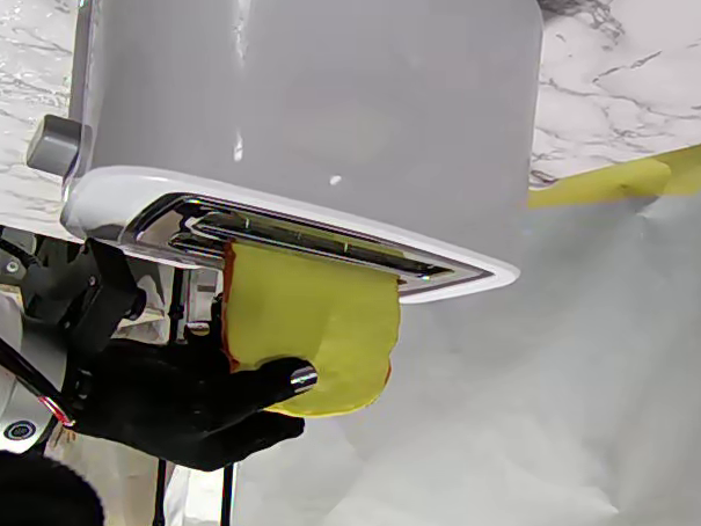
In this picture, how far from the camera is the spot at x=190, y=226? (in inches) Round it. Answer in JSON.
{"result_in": 12}
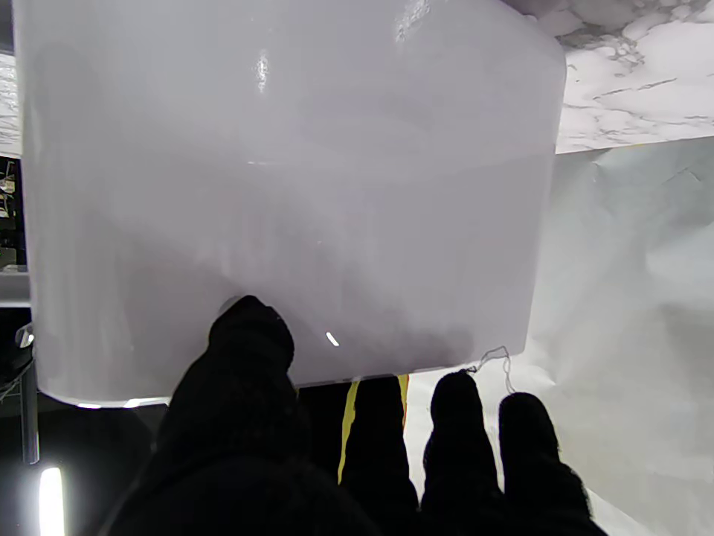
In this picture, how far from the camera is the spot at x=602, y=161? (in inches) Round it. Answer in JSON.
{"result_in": 26}
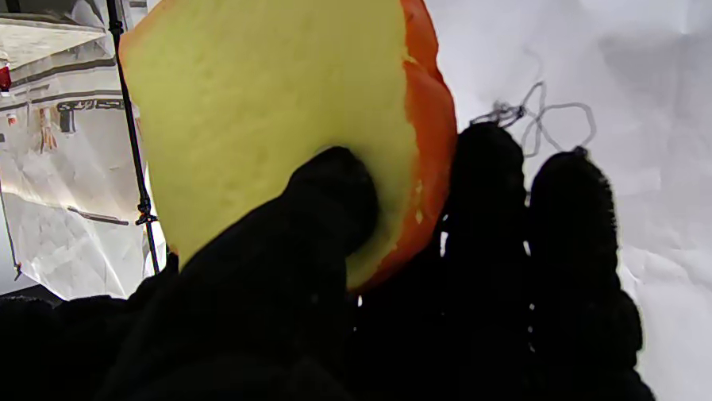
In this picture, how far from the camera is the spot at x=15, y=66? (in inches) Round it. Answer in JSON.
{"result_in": 83}
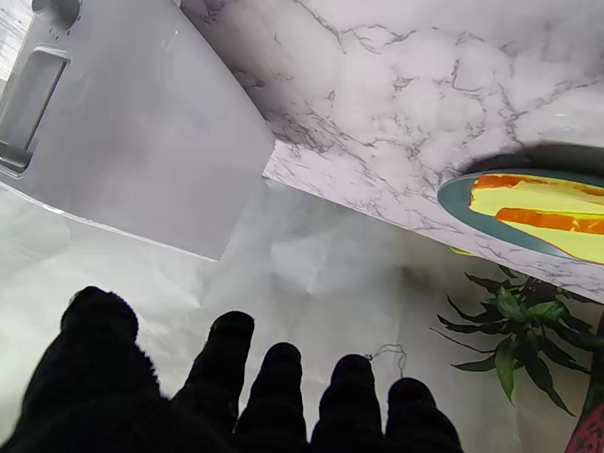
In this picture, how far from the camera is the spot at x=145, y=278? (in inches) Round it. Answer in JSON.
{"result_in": 35}
